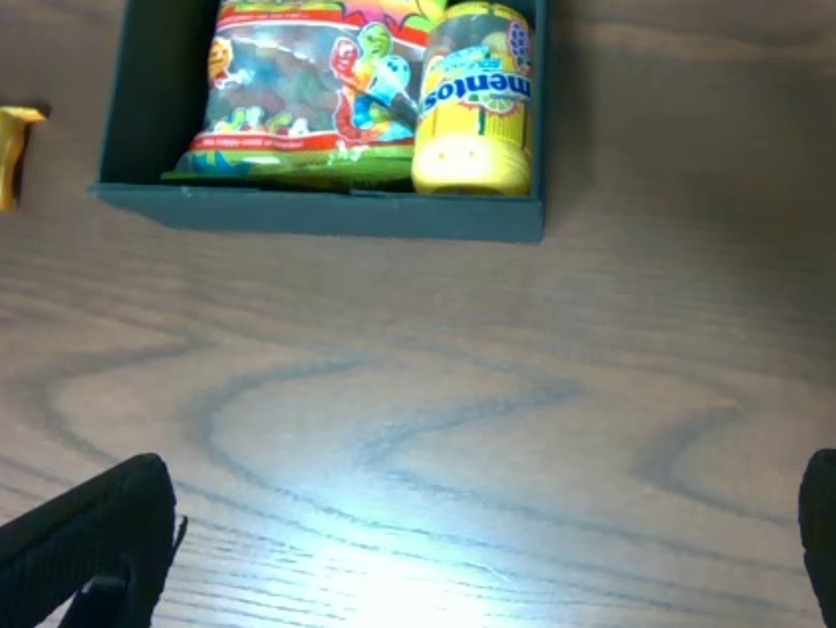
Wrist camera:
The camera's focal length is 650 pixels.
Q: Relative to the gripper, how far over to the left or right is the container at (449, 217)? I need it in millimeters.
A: 14 left
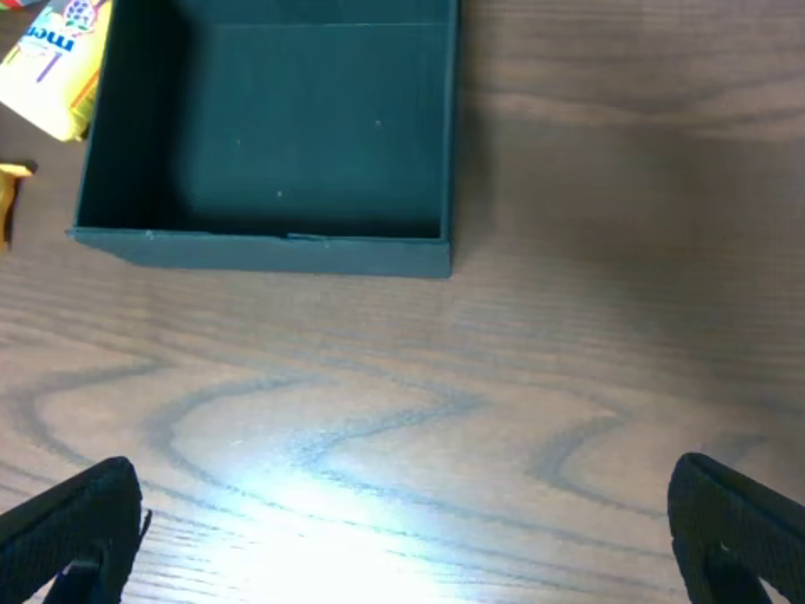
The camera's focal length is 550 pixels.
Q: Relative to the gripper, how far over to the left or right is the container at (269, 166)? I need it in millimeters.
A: 87 left
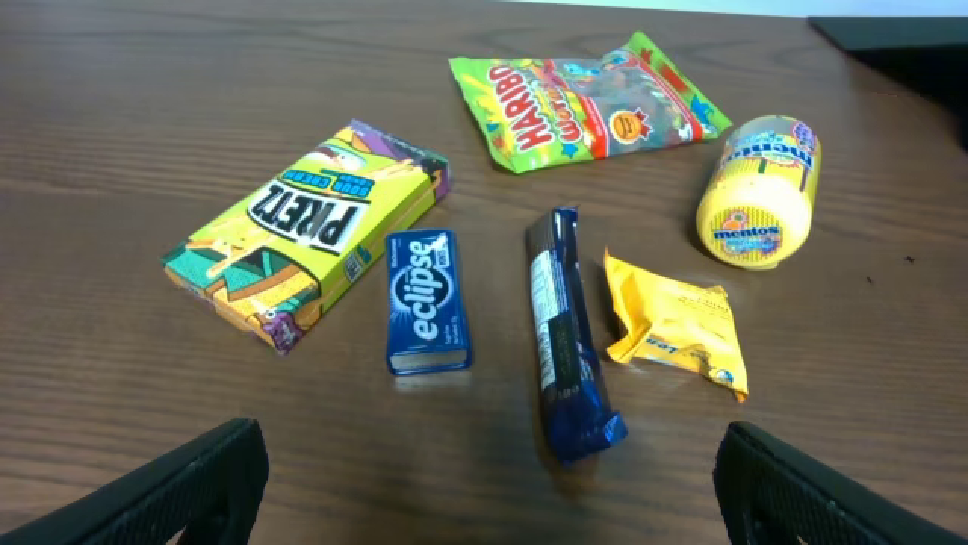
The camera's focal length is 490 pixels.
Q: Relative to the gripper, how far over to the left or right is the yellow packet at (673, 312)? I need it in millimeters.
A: 86 right
